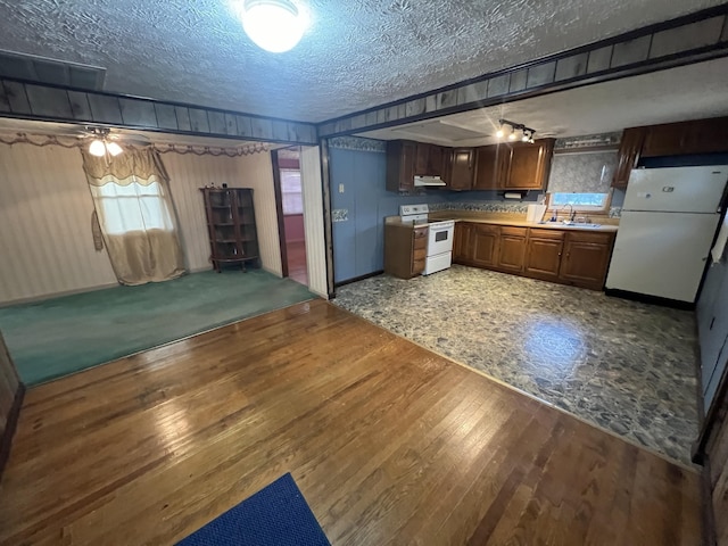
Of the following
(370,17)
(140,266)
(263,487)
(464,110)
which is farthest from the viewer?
(140,266)

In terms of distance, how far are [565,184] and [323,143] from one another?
3.92 metres

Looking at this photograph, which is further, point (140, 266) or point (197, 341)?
point (140, 266)

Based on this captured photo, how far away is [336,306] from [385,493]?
2526mm

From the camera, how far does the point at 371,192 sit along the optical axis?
4.78 metres

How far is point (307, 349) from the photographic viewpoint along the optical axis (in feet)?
9.52

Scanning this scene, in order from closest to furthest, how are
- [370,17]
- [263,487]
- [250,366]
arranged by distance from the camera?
[370,17] → [263,487] → [250,366]

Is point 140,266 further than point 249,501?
Yes

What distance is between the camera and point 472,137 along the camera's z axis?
4414mm

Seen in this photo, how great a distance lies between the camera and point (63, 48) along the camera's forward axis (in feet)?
5.21

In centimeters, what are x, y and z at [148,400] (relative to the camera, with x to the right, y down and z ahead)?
(-165, 98, 224)

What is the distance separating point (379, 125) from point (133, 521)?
3.28m

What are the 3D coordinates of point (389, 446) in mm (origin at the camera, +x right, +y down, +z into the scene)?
(160, 1086, 1830)

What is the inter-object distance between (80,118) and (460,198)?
5.75m

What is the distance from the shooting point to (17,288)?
406 centimetres

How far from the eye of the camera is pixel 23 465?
1.73m

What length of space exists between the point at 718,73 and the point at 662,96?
52 centimetres

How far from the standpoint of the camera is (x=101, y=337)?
321cm

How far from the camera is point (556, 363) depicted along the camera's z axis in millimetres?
2617

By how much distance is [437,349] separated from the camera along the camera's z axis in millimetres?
2861

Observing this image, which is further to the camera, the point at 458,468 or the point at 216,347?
the point at 216,347

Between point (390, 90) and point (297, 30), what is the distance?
1.25m

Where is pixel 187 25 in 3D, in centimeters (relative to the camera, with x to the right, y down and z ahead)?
(-82, -114, 135)
